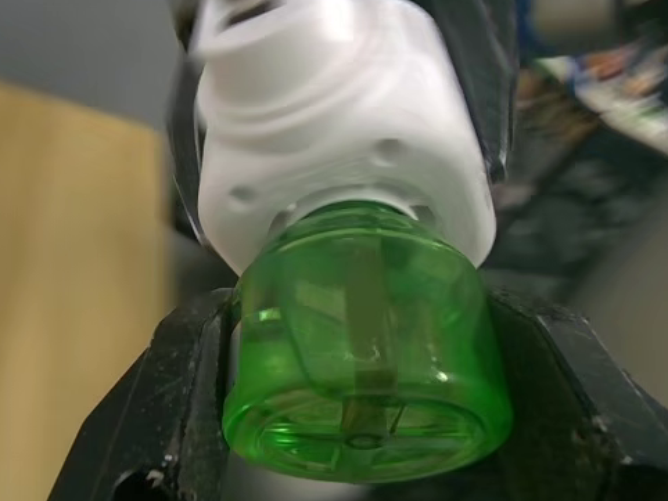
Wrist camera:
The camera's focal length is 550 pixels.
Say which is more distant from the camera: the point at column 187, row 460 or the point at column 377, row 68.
The point at column 377, row 68

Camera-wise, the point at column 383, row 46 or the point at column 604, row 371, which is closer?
The point at column 604, row 371

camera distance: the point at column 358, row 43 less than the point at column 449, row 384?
Nope

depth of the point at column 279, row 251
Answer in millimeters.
84 mm

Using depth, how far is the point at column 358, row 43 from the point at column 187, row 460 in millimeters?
68 mm

